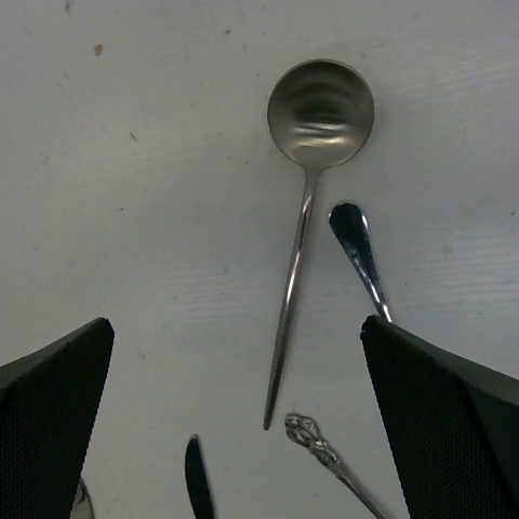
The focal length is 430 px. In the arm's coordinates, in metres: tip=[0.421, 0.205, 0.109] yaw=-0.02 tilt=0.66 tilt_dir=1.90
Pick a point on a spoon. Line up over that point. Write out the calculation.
Spoon: pixel (321, 110)
Where the gripper would land: (283, 257)
Gap right in the image: about 0.020 m
Gap up in the image: about 0.073 m
Image right, in the arm's axes = (cos(yaw), sin(yaw)) = (cos(-0.02), sin(-0.02)) = (1.000, -0.020)
Image up, in the arm's axes = (-sin(yaw), cos(yaw)) = (0.020, 1.000)
Move = gap right * image right + gap up * image up = 0.020 * (1.000, -0.020) + 0.073 * (0.020, 1.000) = (0.021, 0.073) m
New position = tip + move = (0.421, 0.205) + (0.021, 0.073) = (0.442, 0.278) m
Distance to move = sqrt(0.021^2 + 0.073^2) = 0.076 m
Lined up before moving (within 0.02 m)? 0.076 >= 0.02, so no
